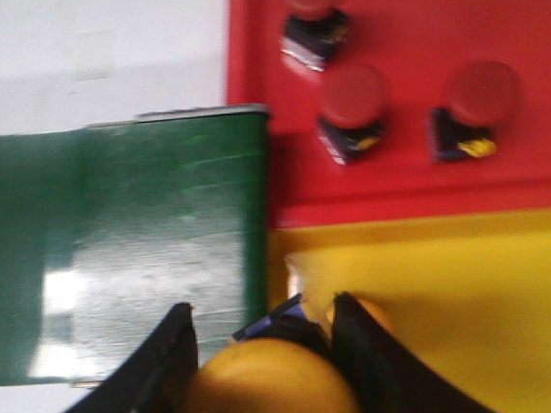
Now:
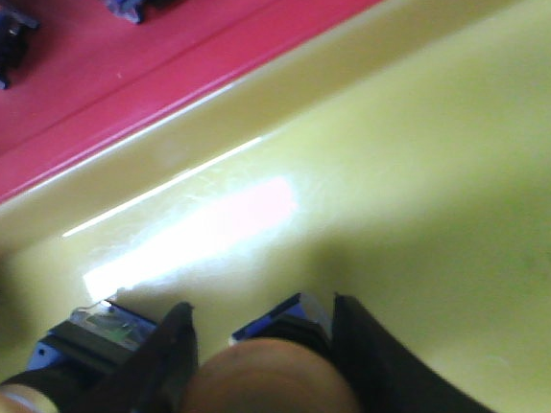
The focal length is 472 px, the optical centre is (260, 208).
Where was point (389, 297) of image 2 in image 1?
[520, 355]
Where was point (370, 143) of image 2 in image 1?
[534, 272]
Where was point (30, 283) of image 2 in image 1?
[311, 272]
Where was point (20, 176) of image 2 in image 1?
[367, 220]
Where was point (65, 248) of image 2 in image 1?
[341, 261]
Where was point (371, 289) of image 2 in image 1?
[511, 348]
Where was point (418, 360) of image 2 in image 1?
on the gripper
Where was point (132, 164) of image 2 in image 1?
[417, 235]
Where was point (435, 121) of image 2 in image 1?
out of view
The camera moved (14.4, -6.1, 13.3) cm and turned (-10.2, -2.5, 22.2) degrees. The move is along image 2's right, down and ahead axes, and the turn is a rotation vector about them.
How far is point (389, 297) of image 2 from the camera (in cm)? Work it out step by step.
In image 1: (520, 355)
Lens distortion: small
With the camera's turn undone = (520, 355) rotated by (10.2, 2.5, -22.2) degrees = (563, 159)
Parallax in x = 563 − 389 = 174 px
Pixels from centre = 563 − 260 = 303 px
Depth = (focal length × move right − pixels from centre × move ahead) ÷ parallax = (472 × 14.4 − 303 × 13.3) ÷ 174 = (6796.8 − 4029.9) ÷ 174 = 2766.9 ÷ 174 = 15.9 cm
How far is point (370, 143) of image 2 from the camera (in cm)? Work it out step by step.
In image 1: (534, 272)
Lens distortion: small
With the camera's turn undone = (534, 272) rotated by (10.2, 2.5, -22.2) degrees = (553, 74)
Parallax in x = 553 − 370 = 183 px
Pixels from centre = 553 − 260 = 293 px
Depth = (focal length × move right − pixels from centre × move ahead) ÷ parallax = (472 × 14.4 − 293 × 13.3) ÷ 183 = (6796.8 − 3896.9) ÷ 183 = 2899.9 ÷ 183 = 15.8 cm
